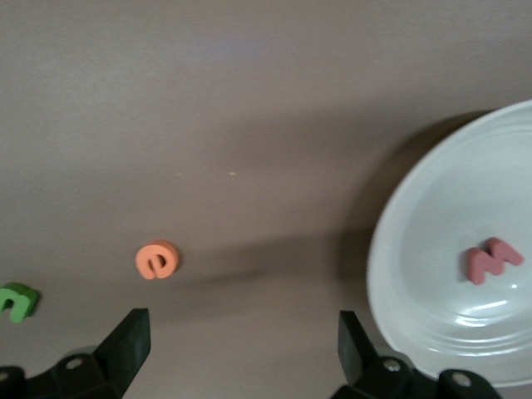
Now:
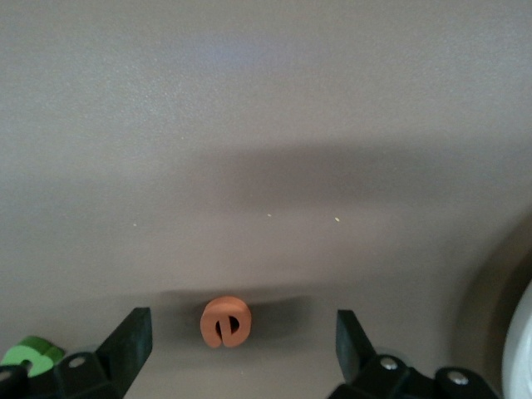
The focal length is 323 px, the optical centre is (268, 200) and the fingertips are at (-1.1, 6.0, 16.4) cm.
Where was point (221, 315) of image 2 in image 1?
[152, 254]
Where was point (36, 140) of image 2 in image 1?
out of view
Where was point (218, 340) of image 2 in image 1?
[150, 272]
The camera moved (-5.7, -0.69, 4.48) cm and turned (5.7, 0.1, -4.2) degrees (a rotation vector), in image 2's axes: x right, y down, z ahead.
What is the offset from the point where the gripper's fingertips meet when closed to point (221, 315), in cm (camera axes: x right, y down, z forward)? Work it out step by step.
Match in image 1: (152, 254)
Lens distortion: small
Corrected for the turn = (152, 254) rotated by (-5.7, -0.1, 4.2) degrees = (144, 279)
Shift in x = 144 - 221 = -77 px
Pixels from centre = 144 - 268 = -124 px
Depth = (focal length * move right - pixels from centre * move ahead) / shift = (323 * (-5.7) - (-124) * 4.48) / (-77) = (-1841.1 - (-555.52)) / (-77) = -1285.58 / (-77) = 16.7 cm
Right of the camera = (x - centre x) * depth / focal length = (221 - 268) * 16.7 / 323 = -2.4 cm
Down from the camera = (y - centre y) * depth / focal length = (315 - 200) * 16.7 / 323 = 5.9 cm
From the fingertips = (right, down, depth) - fingertips = (-2.4, 5.9, 16.7) - (-1.1, 6.0, 16.4) = (-1.3, -0.1, 0.3) cm
Between the fingers? yes
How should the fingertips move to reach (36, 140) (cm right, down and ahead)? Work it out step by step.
Match in image 1: out of view, so can't triangulate
Depth by eye: about 15.1 cm
Right of the camera: about -11.0 cm
Down from the camera: about -2.8 cm
From the fingertips = (right, down, depth) - fingertips = (-11.0, -2.8, 15.1) - (-1.1, 6.0, 16.4) = (-9.9, -8.8, -1.3) cm
Between the fingers? no
